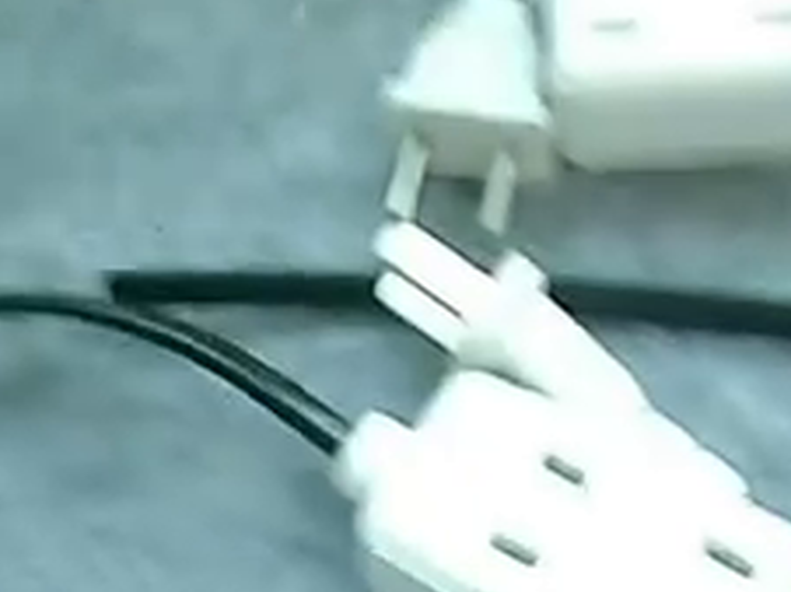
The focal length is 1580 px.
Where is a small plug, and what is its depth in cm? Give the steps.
Pixel: (467, 99)
Edge pixels: (400, 71), (537, 71)
Span in pixels = 537 - 400 = 137 px
Actual span ≈ 1.9 cm
Distance from the camera = focal length · actual span / span in pixels = 1580 · 1.9 / 137 = 21.9 cm
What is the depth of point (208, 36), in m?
0.244
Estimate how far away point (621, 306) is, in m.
0.216
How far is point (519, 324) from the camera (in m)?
0.196
